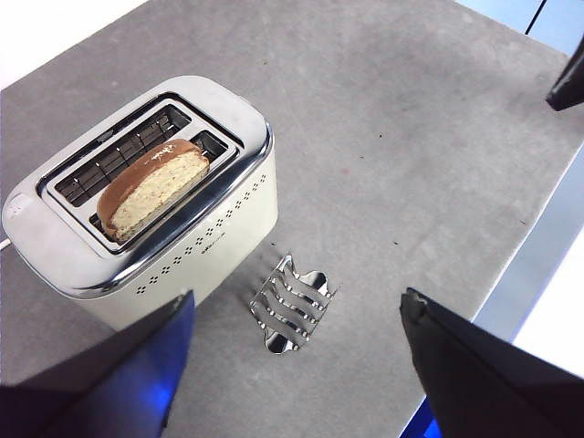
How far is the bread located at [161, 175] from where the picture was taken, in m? 0.343 m
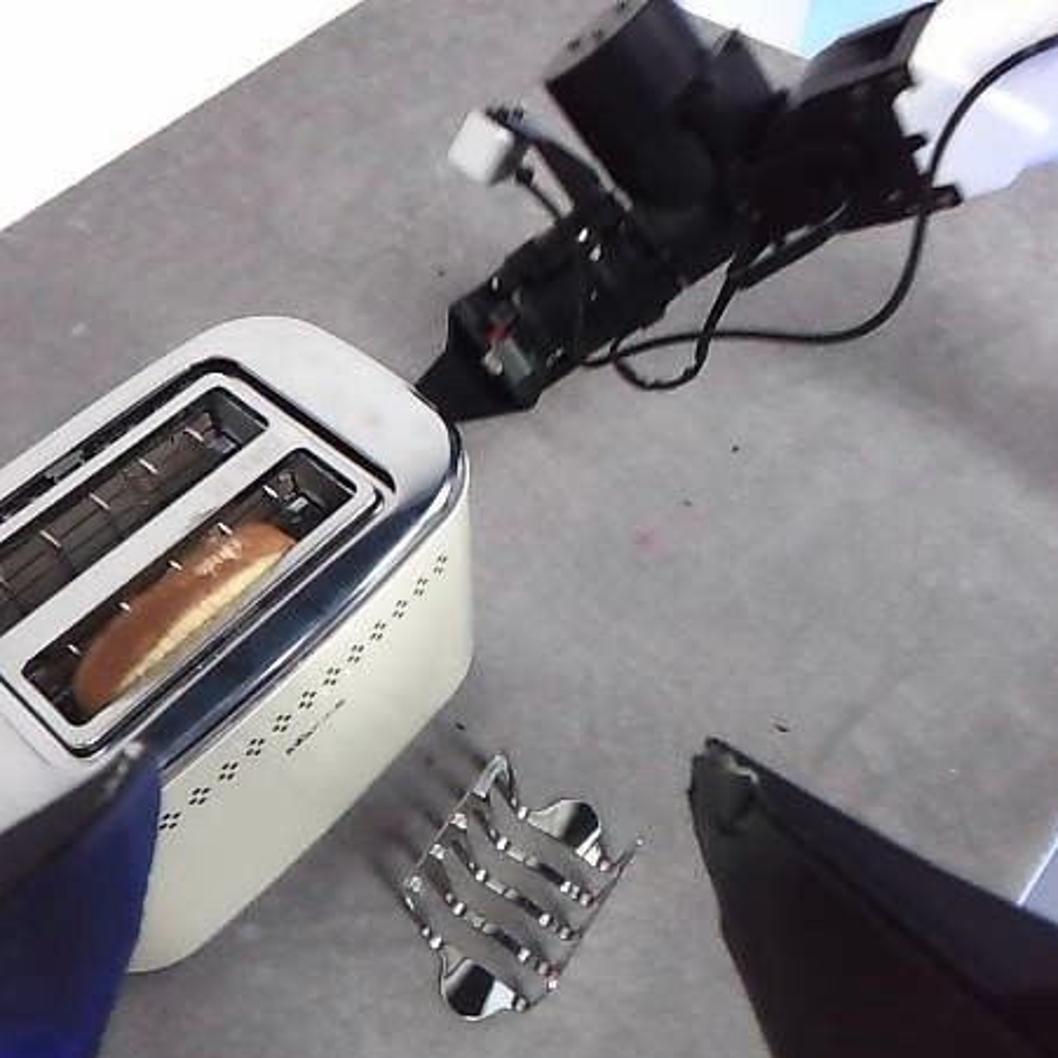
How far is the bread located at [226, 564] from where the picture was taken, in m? 0.408 m
